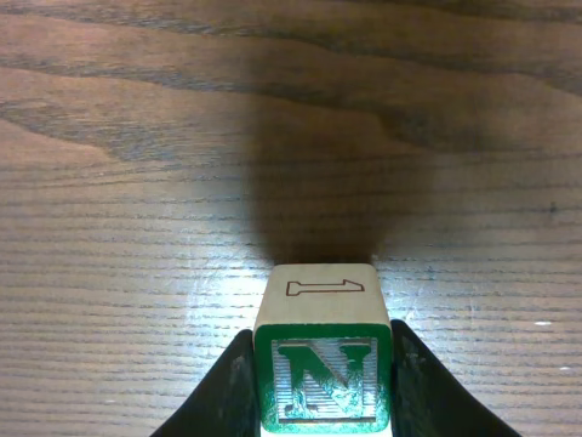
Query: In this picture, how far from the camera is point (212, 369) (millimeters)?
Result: The depth is 76mm.
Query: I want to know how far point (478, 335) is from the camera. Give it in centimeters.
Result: Estimated at 11.9cm.
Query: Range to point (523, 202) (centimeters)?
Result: It's roughly 10.8cm from the lens.
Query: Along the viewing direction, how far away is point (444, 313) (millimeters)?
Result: About 118mm.
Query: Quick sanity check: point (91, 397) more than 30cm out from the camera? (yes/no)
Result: No
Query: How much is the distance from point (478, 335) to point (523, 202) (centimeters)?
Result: 4.3cm or so.
